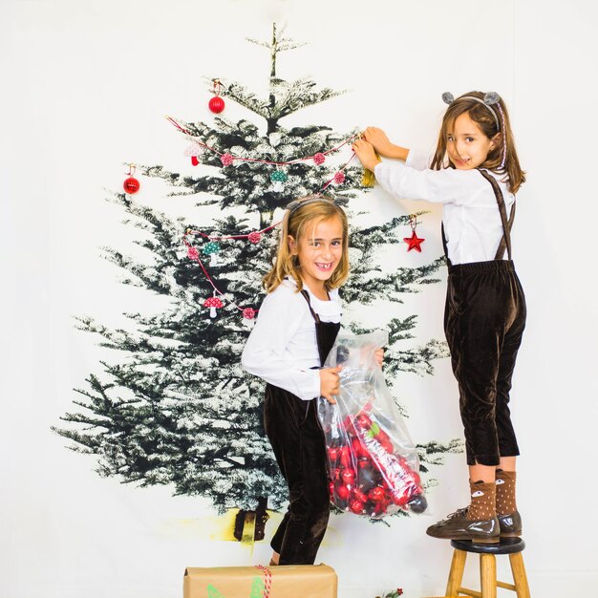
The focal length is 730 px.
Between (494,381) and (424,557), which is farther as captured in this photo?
(424,557)

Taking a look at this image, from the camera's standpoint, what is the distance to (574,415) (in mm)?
2496

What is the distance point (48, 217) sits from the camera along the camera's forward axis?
7.95 feet

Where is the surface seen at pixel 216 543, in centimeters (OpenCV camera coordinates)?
(-27, 81, 243)

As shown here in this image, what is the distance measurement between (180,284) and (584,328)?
54.2 inches

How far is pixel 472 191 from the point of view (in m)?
2.11

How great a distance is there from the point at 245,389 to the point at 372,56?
118 cm

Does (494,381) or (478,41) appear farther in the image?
(478,41)

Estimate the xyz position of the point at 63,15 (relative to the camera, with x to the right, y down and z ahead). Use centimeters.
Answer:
(-78, -93, 241)

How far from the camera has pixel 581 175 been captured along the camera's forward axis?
2486 millimetres

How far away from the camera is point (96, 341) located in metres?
2.42

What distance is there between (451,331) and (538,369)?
51cm

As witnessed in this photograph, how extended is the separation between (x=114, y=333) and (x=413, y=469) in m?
1.06

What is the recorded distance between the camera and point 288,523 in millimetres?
2146

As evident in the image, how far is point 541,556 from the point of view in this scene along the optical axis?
251cm

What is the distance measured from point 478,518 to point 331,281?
2.67 ft

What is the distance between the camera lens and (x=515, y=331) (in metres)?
2.12

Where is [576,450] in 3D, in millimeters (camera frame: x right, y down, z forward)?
(949, 518, 2500)

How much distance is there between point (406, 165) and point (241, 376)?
2.90 ft

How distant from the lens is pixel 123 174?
2414 millimetres
